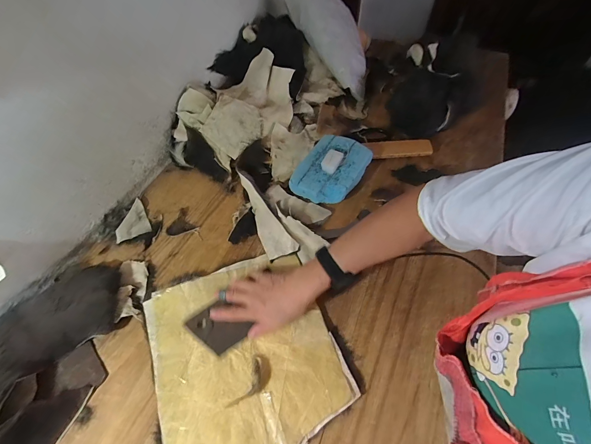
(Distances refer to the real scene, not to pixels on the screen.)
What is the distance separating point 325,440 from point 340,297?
0.690 ft

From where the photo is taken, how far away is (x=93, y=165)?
57.6 cm

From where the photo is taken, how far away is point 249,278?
51.6 cm

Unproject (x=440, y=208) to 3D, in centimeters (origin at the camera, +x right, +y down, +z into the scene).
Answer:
(18.4, -1.8, 36.8)

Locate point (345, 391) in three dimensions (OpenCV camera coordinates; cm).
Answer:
(7.3, 24.8, 42.5)

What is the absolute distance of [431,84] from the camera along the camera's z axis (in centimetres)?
77.4

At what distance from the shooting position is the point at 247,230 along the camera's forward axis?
0.607 metres

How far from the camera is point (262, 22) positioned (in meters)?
0.800

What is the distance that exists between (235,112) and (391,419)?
0.670 meters

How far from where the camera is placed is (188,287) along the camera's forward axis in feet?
1.739

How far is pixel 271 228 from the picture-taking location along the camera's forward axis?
61.0cm

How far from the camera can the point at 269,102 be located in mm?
788

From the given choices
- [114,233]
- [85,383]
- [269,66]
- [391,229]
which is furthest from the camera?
[269,66]

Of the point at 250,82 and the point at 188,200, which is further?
the point at 250,82

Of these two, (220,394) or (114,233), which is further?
(114,233)

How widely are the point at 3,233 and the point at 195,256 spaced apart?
29.9 cm

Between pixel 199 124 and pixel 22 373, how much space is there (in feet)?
1.844

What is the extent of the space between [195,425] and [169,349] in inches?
4.80

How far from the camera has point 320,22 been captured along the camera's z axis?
776mm

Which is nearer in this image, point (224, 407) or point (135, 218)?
point (224, 407)

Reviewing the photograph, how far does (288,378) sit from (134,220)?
470 millimetres

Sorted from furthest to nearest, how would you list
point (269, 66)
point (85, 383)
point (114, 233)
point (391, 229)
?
point (269, 66)
point (114, 233)
point (85, 383)
point (391, 229)

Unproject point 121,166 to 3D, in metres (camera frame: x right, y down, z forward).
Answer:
(-0.383, -0.122, 0.637)
